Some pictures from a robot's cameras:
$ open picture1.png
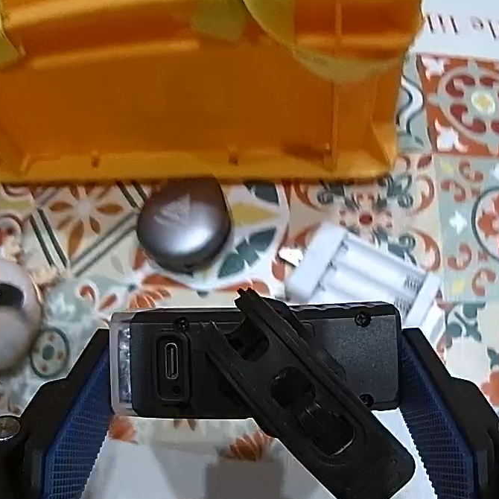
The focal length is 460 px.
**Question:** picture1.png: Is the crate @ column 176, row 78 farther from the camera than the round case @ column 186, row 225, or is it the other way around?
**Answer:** The farther one is the round case.

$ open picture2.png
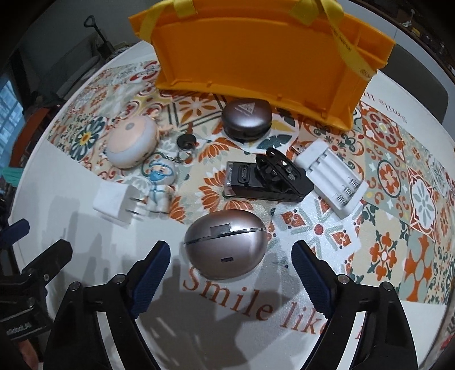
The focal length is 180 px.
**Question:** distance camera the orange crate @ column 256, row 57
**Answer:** It's 14.2 cm away.

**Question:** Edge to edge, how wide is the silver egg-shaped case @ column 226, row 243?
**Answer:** Around 6.1 cm, I'd say.

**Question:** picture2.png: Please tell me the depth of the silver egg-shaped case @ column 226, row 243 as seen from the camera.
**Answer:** That's 11.7 cm.

